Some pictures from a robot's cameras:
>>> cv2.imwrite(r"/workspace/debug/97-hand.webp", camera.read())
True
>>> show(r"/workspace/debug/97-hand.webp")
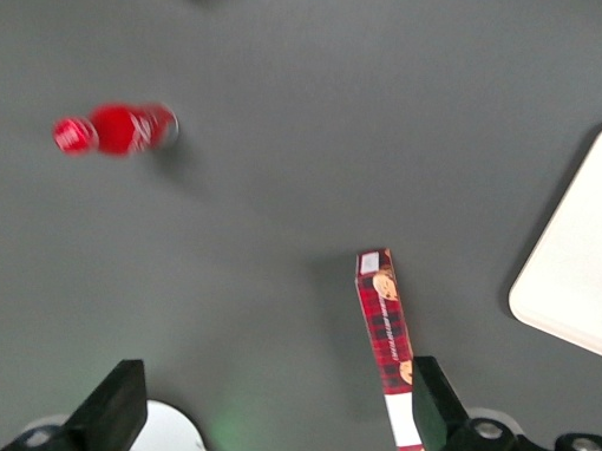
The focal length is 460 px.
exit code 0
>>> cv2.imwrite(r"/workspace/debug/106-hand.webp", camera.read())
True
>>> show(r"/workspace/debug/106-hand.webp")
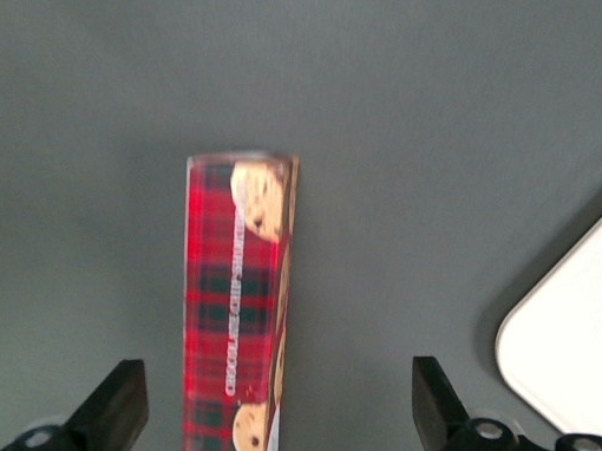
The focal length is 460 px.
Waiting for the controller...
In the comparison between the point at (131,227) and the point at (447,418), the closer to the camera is the point at (447,418).
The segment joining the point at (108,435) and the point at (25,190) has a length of 21.9 centimetres.
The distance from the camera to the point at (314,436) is 32.1 centimetres.
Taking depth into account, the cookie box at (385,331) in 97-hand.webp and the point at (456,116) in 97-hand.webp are 25.3 centimetres apart.
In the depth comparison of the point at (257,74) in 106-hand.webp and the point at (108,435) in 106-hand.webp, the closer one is the point at (108,435) in 106-hand.webp.
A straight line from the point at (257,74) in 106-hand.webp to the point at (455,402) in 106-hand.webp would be 21.6 centimetres long.
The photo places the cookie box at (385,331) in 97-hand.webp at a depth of 50.1 centimetres.
